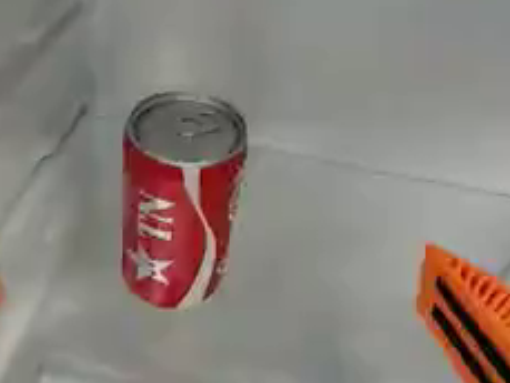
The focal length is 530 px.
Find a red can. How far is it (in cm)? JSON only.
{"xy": [183, 205], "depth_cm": 24.1}
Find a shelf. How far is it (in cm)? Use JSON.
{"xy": [350, 283], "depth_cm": 46.5}
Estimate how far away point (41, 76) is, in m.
0.323
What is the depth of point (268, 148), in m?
0.421
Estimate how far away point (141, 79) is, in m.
0.409
